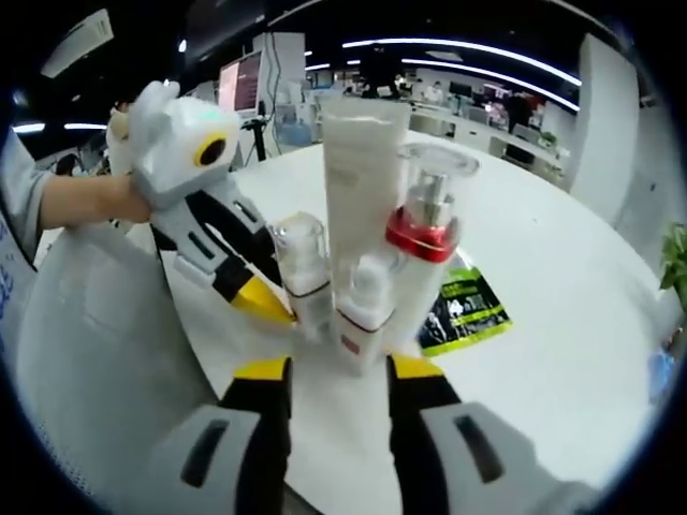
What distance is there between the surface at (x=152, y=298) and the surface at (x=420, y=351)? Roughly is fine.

About 34 centimeters

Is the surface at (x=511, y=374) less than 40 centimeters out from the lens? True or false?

True

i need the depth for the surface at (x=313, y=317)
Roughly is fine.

About 16 centimeters

